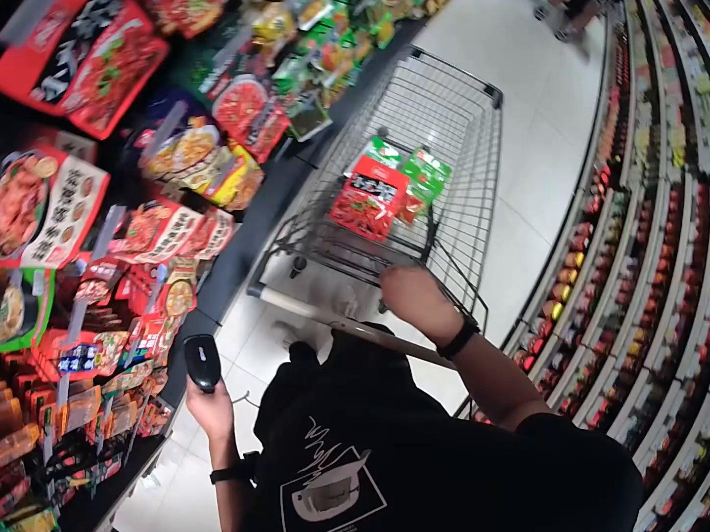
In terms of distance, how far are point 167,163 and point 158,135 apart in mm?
182

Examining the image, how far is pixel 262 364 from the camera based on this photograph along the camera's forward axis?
1.459 m

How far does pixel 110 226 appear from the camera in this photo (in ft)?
1.228

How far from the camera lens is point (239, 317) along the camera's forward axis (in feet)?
4.605

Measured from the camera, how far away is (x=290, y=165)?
4.483 ft

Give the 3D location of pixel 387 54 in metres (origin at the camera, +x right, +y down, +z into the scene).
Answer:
(0.171, -1.065, 1.249)

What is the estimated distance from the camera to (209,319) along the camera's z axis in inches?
53.16

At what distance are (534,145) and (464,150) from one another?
3.635ft

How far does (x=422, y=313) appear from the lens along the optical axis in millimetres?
468

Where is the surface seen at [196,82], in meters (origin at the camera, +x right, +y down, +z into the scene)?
(-0.304, -0.360, 0.450)

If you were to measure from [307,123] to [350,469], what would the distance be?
1168 mm

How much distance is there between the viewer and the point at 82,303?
37.8cm

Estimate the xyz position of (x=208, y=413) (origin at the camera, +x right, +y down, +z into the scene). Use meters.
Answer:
(-0.255, 0.259, 0.441)

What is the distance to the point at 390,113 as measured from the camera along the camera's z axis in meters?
1.061

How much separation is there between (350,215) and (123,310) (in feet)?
2.635

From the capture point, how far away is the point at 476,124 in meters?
0.962

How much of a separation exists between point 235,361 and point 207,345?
108.5 cm
